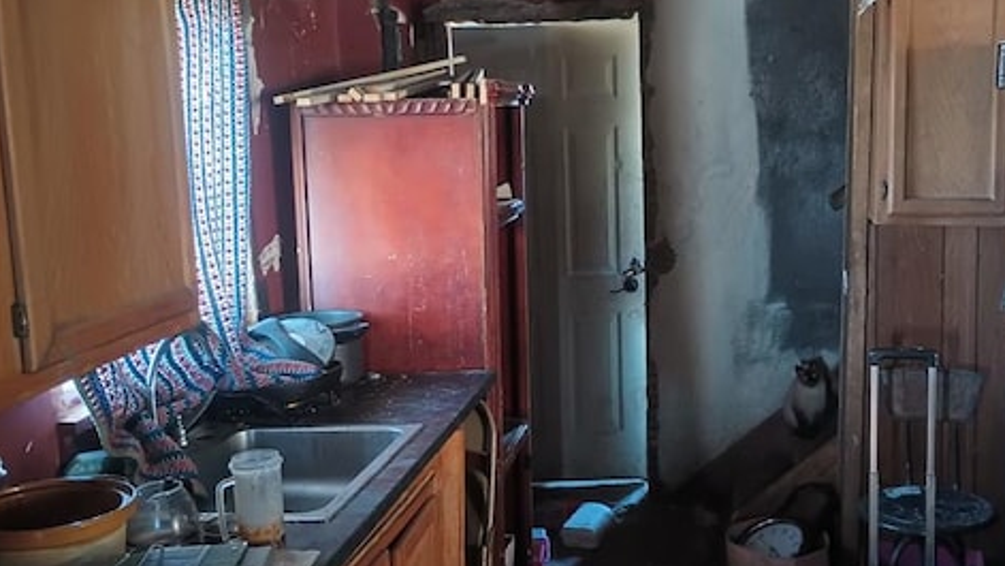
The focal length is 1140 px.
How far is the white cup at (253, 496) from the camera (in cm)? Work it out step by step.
Endpoints: (250, 448), (250, 544)
Real size: about 14.5 cm
Size in pixels = 544 - 448 = 96 px
Depth = focal length * real size / size in pixels = 1140 * 14.5 / 96 = 172.2 cm
